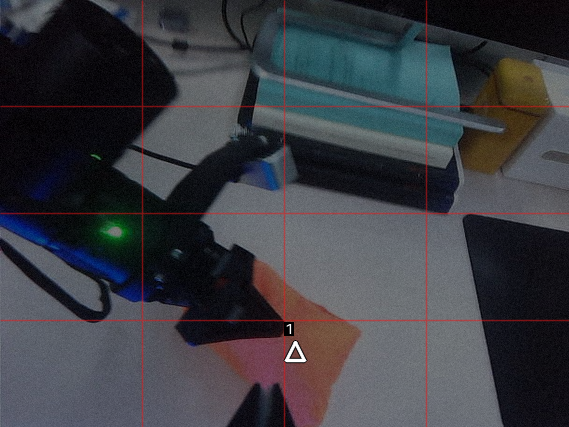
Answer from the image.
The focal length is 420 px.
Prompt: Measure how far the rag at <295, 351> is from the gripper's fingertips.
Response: around 30.8 cm

